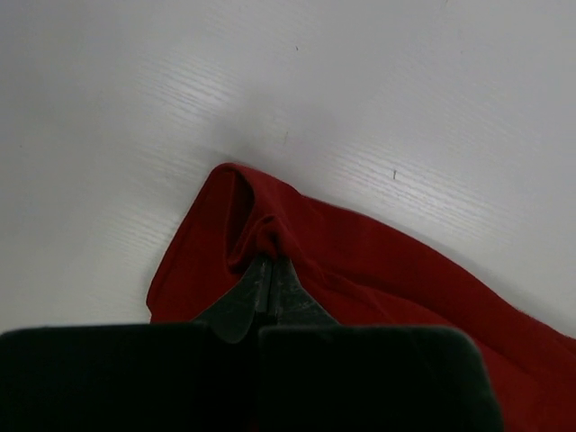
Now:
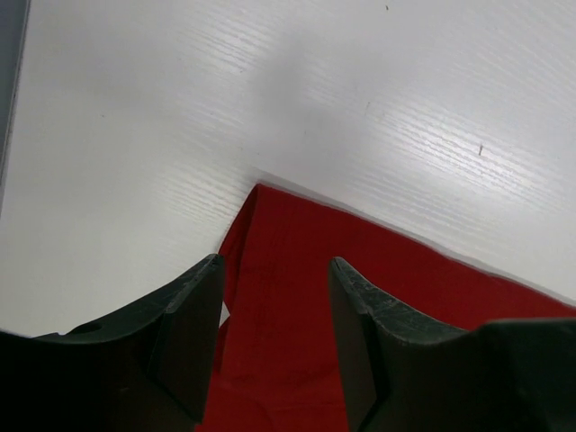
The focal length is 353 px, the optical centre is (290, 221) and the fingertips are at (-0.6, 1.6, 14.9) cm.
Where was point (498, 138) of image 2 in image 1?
[409, 163]
